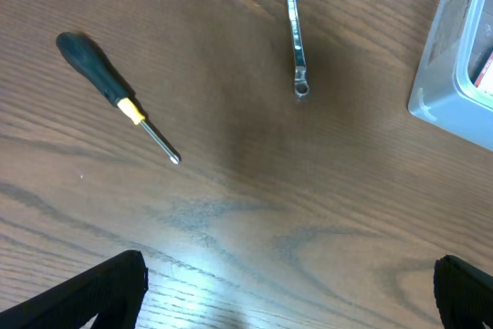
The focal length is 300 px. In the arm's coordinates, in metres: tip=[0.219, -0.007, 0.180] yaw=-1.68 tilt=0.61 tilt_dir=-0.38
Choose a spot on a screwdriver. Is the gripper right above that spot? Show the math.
Screwdriver: pixel (83, 55)
Where the gripper would land: (253, 224)
Offset right in the picture ≈ -0.153 m
Offset up in the picture ≈ 0.147 m
Picture right, in the arm's axes = (cos(yaw), sin(yaw)) = (cos(-1.68), sin(-1.68)) = (-0.109, -0.994)
Picture up, in the arm's axes = (-sin(yaw), cos(yaw)) = (0.994, -0.109)
Move = offset right · picture right + offset up · picture up = -0.153 · (-0.109, -0.994) + 0.147 · (0.994, -0.109) = (0.163, 0.136) m
New position = tip + move = (0.219, -0.007) + (0.163, 0.136) = (0.382, 0.129) m
Distance to move = √(0.163² + 0.136²) = 0.212 m
Lined up (within 0.02 m)? 0.212 ≥ 0.02, so no
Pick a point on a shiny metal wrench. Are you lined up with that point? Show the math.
Shiny metal wrench: pixel (300, 82)
Where the gripper would land: (253, 224)
Offset right in the picture ≈ 0.043 m
Offset up in the picture ≈ 0.141 m
Picture right, in the arm's axes = (cos(yaw), sin(yaw)) = (cos(-1.68), sin(-1.68)) = (-0.109, -0.994)
Picture up, in the arm's axes = (-sin(yaw), cos(yaw)) = (0.994, -0.109)
Move = offset right · picture right + offset up · picture up = 0.043 · (-0.109, -0.994) + 0.141 · (0.994, -0.109) = (0.135, -0.058) m
New position = tip + move = (0.219, -0.007) + (0.135, -0.058) = (0.354, -0.065) m
Distance to move = √(0.135² + (-0.058)²) = 0.147 m
Lined up (within 0.02 m)? 0.147 ≥ 0.02, so no
